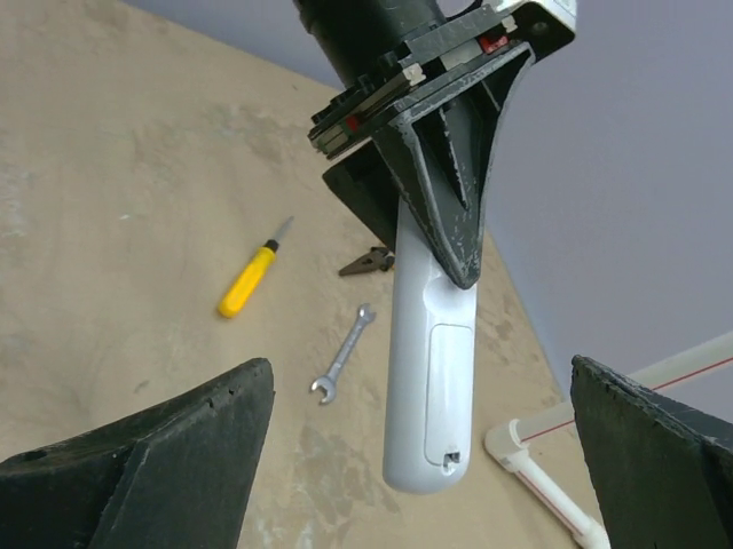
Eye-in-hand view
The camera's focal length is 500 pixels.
Q1. The silver wrench closer than 58 cm to the fingertips?
A1. Yep.

